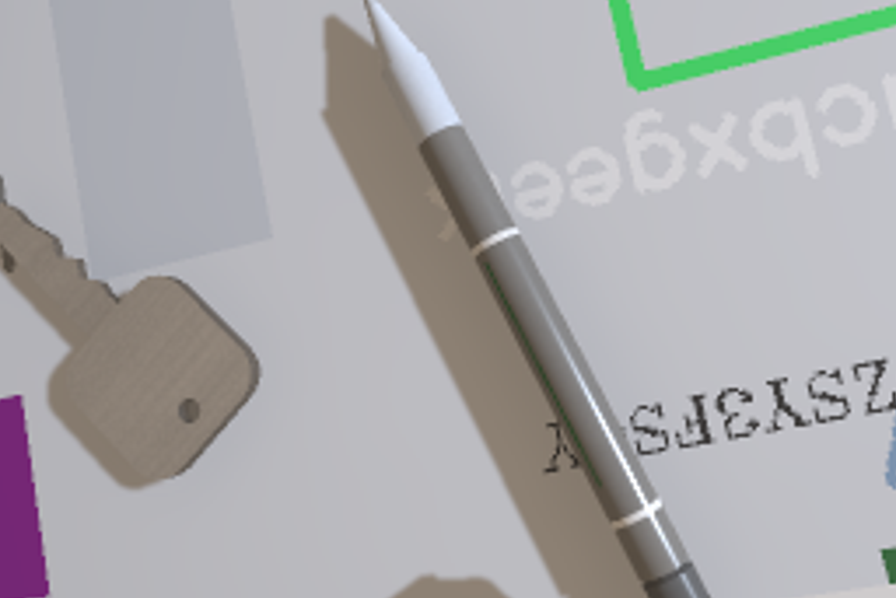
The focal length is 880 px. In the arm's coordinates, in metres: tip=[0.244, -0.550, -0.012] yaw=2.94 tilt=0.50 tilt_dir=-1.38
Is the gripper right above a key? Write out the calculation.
Key: at (141, 354)
Going straight down, the gripper lands at: (539, 446)
Gap right in the picture ≈ -0.066 m
Gap up in the picture ≈ 0.015 m
Picture right, in the arm's axes = (cos(yaw), sin(yaw)) = (cos(2.94), sin(2.94)) = (-0.980, 0.200)
Picture up, in the arm's axes = (-sin(yaw), cos(yaw)) = (-0.200, -0.980)
Move = gap right × picture right + gap up × picture up = -0.066 × (-0.980, 0.200) + 0.015 × (-0.200, -0.980) = (0.062, -0.028) m
Target = tip + move = (0.244, -0.550) + (0.062, -0.028) = (0.306, -0.578) m
Distance to move = √(0.062² + (-0.028)²) = 0.068 m
Lined up (within 0.02 m)? 0.068 ≥ 0.02, so no
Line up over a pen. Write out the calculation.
Pen: at (547, 344)
Going straight down, the gripper lands at: (539, 446)
Gap right in the picture ≈ 0.003 m
Gap up in the picture ≈ 0.016 m
Picture right, in the arm's axes = (cos(yaw), sin(yaw)) = (cos(2.94), sin(2.94)) = (-0.980, 0.200)
Picture up, in the arm's axes = (-sin(yaw), cos(yaw)) = (-0.200, -0.980)
Move = gap right × picture right + gap up × picture up = 0.003 × (-0.980, 0.200) + 0.016 × (-0.200, -0.980) = (-0.006, -0.015) m
Target = tip + move = (0.244, -0.550) + (-0.006, -0.015) = (0.238, -0.565) m
Distance to move = √((-0.006)² + (-0.015)²) = 0.016 m
Lined up before the move (within 0.02 m)? 0.016 < 0.02, so yes
